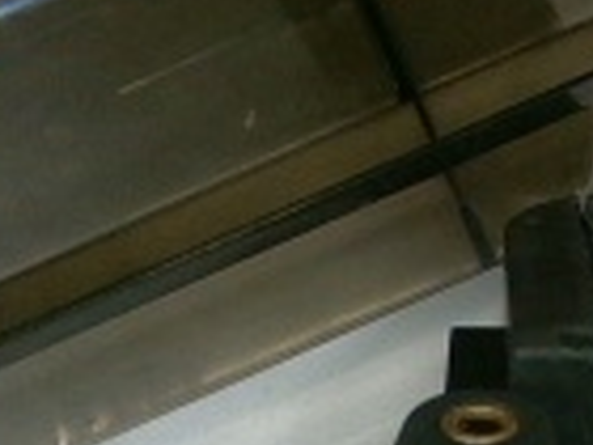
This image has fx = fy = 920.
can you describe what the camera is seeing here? it's a blurry close-up of smooth brownish-grey panels with dark lines crossing them at an angle. a pale surface shows along the bottom, and a black part with a brass-coloured ring sits in the lower right corner.
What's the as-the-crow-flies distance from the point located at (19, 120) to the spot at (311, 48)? The straight-line distance between the point located at (19, 120) and the spot at (311, 48) is 22 mm.
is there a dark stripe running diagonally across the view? yes, a dark band slants across the picture.
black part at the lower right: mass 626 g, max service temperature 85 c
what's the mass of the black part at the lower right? 626 g
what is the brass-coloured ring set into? the black part at the bottom right
